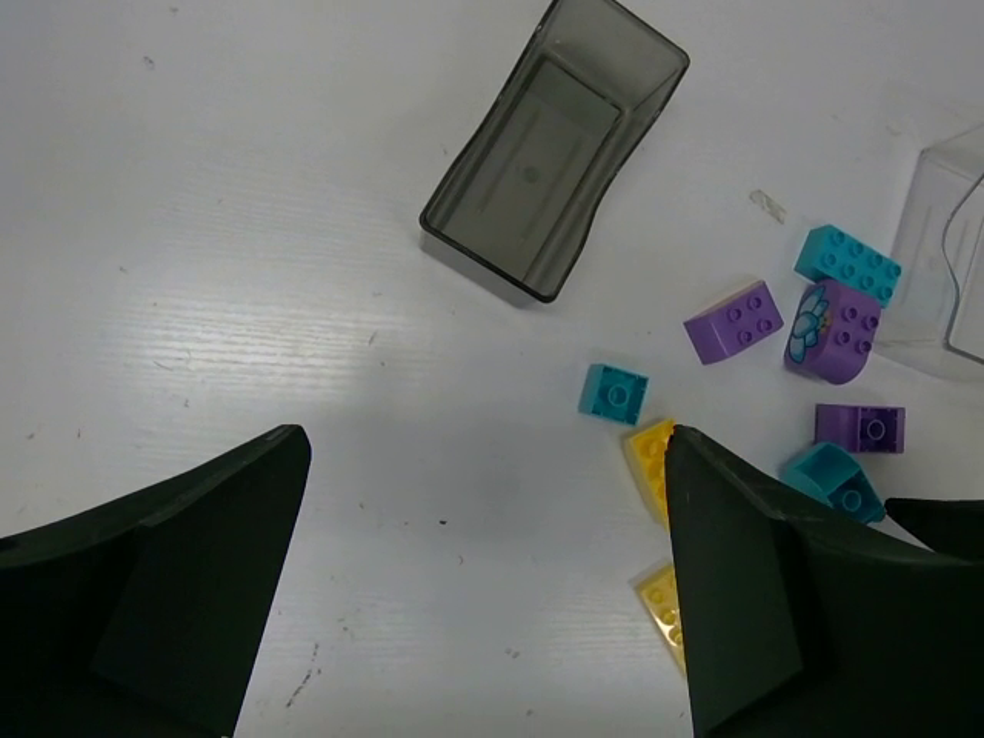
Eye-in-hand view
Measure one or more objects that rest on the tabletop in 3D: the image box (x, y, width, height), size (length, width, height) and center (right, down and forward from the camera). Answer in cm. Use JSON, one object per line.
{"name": "teal toy block", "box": [578, 364, 71, 62], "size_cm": [3.5, 3.2, 2.1], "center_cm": [7.3, 1.6, 37.2]}
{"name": "purple toy block", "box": [786, 280, 97, 104], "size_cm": [6.3, 3.8, 4.0], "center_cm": [21.9, -2.3, 39.1]}
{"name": "purple toy block", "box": [684, 281, 100, 83], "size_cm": [5.6, 3.4, 2.2], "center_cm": [15.4, -2.9, 38.8]}
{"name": "teal toy block", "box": [795, 224, 108, 85], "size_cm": [6.7, 3.6, 2.2], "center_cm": [23.7, -6.8, 40.4]}
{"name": "purple toy block", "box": [815, 404, 91, 50], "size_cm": [5.6, 3.0, 2.3], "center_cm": [24.9, 4.0, 40.6]}

